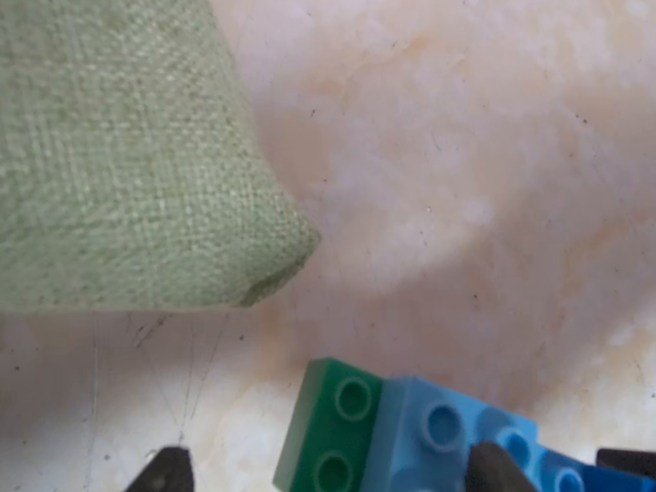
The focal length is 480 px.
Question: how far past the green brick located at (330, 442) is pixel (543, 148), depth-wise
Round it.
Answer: about 13 cm

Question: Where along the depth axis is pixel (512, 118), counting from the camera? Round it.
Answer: about 24 cm

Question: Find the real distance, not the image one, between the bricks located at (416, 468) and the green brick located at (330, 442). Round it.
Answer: about 2 cm

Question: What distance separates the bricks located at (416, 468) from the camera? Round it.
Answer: about 11 cm

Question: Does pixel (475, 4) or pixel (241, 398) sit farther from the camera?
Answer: pixel (475, 4)

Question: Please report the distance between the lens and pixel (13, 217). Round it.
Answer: about 8 cm

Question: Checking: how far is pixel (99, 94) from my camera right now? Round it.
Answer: about 8 cm

